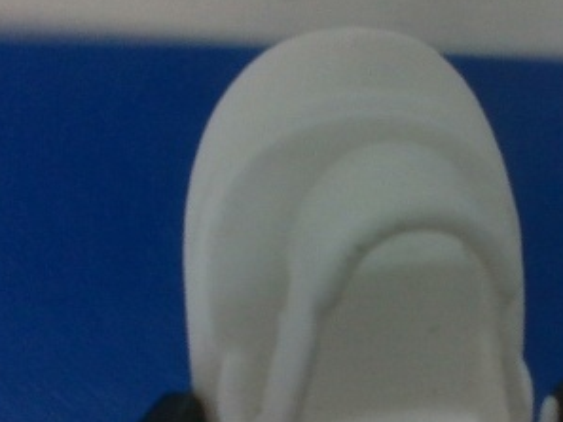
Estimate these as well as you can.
> So how far is the point at (x=478, y=97) from the point at (x=328, y=290)? In millimeters, please.
Somewhere around 45 mm.
> What's the depth of the point at (x=194, y=352) in this frame? In millimeters, please.
Looks like 155 mm.
> Find the distance between the point at (x=194, y=352) and the point at (x=25, y=178). In millimeters, please.
Close to 42 mm.
> Tell me the distance from the viewpoint to the point at (x=25, y=178). In millimeters, please.
Looks like 153 mm.
